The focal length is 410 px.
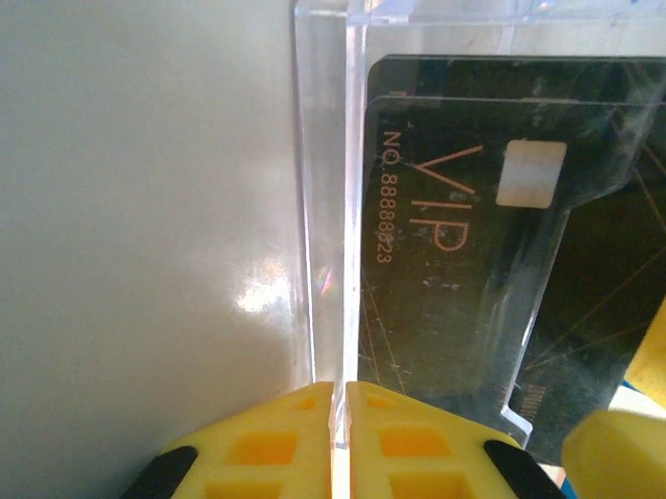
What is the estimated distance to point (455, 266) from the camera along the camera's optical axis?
3.07 inches

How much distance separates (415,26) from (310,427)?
6.9 centimetres

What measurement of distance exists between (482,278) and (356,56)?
0.151 feet

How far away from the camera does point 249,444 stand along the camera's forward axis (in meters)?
0.069

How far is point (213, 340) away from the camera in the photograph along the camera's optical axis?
0.068 meters

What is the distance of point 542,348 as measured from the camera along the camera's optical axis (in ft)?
0.269

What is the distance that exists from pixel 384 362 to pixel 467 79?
0.199 feet

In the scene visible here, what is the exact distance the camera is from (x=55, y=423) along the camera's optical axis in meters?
0.049

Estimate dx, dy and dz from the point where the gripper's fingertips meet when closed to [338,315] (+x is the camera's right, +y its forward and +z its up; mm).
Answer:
(0, -3, 20)

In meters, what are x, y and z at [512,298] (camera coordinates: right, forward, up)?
(0.035, 0.079, -0.010)

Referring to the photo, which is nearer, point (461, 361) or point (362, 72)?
point (362, 72)

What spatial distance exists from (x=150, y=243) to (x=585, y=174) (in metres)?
0.066

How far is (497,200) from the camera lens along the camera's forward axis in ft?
0.230

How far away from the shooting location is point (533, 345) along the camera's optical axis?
82 mm

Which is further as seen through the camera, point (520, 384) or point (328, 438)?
point (520, 384)

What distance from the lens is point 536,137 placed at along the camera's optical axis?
0.064 m

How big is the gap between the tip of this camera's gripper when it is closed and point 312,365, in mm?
11

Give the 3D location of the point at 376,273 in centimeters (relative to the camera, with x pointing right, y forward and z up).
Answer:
(0.9, 8.3, -0.5)

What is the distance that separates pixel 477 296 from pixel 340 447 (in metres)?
0.044

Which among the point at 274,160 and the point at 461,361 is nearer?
the point at 274,160

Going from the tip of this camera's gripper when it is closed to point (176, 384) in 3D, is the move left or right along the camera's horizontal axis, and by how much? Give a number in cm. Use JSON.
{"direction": "left", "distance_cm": 2.6}

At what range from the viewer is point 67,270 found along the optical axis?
0.045 meters

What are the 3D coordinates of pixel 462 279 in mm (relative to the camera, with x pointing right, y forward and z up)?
(25, 79, -6)
